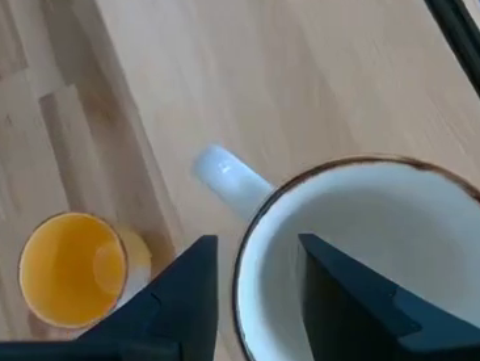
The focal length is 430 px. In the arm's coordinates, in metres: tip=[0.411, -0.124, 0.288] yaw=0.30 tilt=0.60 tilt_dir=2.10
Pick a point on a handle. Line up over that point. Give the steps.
Handle: at (227, 183)
Going straight down, the gripper lands at: (282, 269)
Error right in the picture ≈ -0.028 m
Error up in the picture ≈ 0.048 m
Picture right, in the arm's axes = (cos(yaw), sin(yaw)) = (cos(0.30), sin(0.30)) = (0.955, 0.296)
Picture up, in the arm's axes = (-sin(yaw), cos(yaw)) = (-0.296, 0.955)
Move = error right * picture right + error up * picture up = -0.028 * (0.955, 0.296) + 0.048 * (-0.296, 0.955) = (-0.041, 0.038) m
Target = tip + move = (0.411, -0.124) + (-0.041, 0.038) = (0.370, -0.086) m
Distance to move = sqrt((-0.041)^2 + 0.038^2) = 0.056 m
Lined up before moving (within 0.02 m)? 0.056 >= 0.02, so no
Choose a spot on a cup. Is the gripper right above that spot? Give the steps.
Cup: at (84, 264)
Going straight down, the gripper lands at: (282, 269)
Error right in the picture ≈ -0.180 m
Error up in the picture ≈ 0.004 m
Picture right, in the arm's axes = (cos(yaw), sin(yaw)) = (cos(0.30), sin(0.30)) = (0.955, 0.296)
Picture up, in the arm's axes = (-sin(yaw), cos(yaw)) = (-0.296, 0.955)
Move = error right * picture right + error up * picture up = -0.180 * (0.955, 0.296) + 0.004 * (-0.296, 0.955) = (-0.173, -0.049) m
Target = tip + move = (0.411, -0.124) + (-0.173, -0.049) = (0.238, -0.173) m
Distance to move = sqrt((-0.173)^2 + (-0.049)^2) = 0.180 m
Lined up (within 0.02 m)? 0.180 >= 0.02, so no
